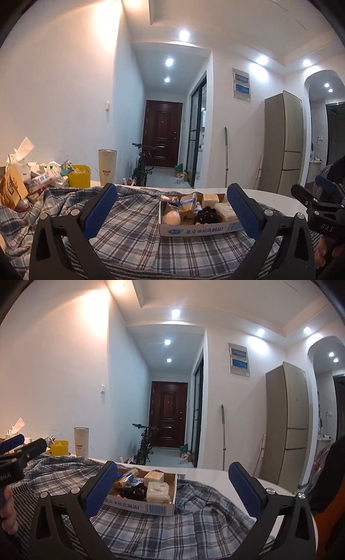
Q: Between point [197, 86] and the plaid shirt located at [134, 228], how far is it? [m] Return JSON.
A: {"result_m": 2.88}
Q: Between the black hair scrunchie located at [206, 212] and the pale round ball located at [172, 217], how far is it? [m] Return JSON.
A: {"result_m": 0.09}
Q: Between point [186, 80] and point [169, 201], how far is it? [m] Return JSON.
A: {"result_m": 3.18}
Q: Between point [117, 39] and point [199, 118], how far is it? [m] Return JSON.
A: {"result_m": 2.09}
